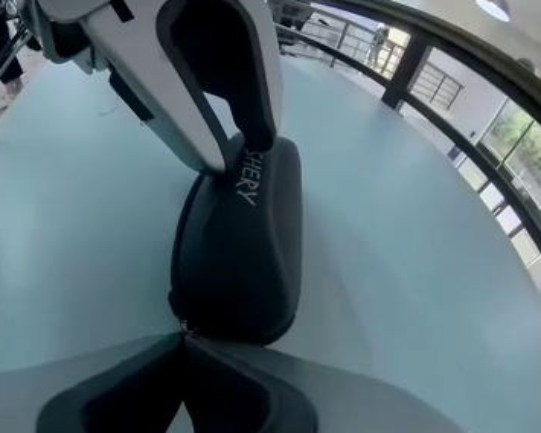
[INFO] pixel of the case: (x=236, y=243)
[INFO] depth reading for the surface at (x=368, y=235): 23 cm
